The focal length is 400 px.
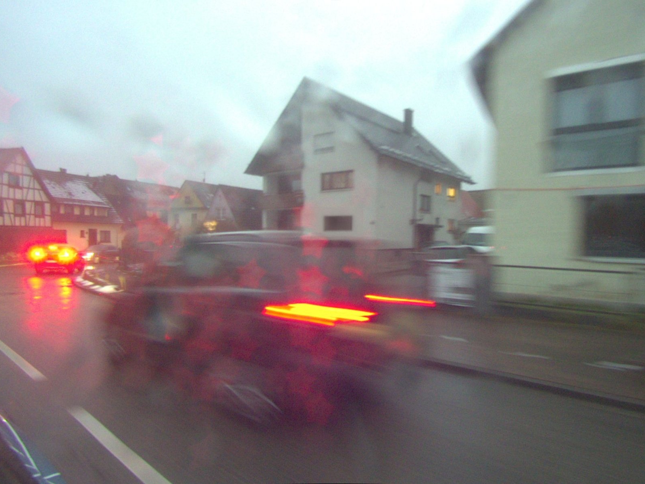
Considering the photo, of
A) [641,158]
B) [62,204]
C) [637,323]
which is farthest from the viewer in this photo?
[62,204]

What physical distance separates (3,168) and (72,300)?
28051 millimetres

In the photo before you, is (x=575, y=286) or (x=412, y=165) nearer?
(x=575, y=286)

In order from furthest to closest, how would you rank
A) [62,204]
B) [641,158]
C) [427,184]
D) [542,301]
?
[62,204], [427,184], [542,301], [641,158]

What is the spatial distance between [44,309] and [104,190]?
183ft

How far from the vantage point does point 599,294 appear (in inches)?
331

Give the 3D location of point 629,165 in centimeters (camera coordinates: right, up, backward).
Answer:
(636, 153, -808)

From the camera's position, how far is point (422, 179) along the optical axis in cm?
3106

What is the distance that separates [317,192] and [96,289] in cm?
1698

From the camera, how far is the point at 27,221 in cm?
3457

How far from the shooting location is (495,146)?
31.6 ft

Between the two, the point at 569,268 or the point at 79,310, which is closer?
the point at 569,268

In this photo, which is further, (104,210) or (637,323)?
(104,210)

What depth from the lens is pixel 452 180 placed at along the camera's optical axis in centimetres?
3479

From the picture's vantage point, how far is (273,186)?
108 ft

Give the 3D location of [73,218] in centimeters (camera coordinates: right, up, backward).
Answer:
(-2633, 248, -4362)

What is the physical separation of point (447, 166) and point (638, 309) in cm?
2885

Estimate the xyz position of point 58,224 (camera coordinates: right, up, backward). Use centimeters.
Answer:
(-2700, 176, -4222)

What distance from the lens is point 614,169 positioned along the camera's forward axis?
8228 millimetres

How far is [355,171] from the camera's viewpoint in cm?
2662

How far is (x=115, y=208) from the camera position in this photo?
52.0m

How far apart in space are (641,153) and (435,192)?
960 inches

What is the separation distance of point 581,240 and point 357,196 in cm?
1842
